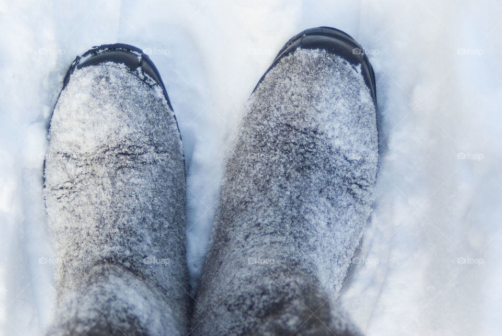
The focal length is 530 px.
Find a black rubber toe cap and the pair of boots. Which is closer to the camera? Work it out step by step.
Black rubber toe cap: at (332, 46), depth ≈ 43.7 cm
Pair of boots: at (255, 210), depth ≈ 38.1 cm
Depths: 38.1 < 43.7
Closer to the camera: pair of boots
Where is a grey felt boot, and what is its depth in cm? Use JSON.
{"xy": [294, 195], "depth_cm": 37.7}
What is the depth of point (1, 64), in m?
0.450
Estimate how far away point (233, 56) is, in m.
0.471
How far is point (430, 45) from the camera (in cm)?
46.1
